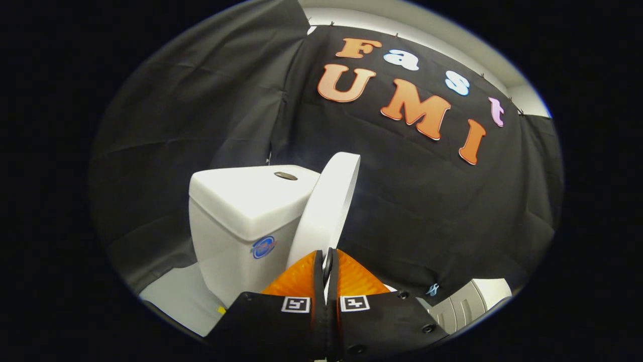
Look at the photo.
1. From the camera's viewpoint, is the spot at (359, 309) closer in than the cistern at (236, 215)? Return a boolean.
true
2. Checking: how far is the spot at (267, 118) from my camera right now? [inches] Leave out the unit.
40.1
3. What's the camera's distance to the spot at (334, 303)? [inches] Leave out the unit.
2.7
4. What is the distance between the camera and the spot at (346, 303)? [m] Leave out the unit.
0.062
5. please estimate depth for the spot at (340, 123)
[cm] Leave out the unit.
97.9
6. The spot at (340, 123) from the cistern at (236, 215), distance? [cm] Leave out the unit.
99.2
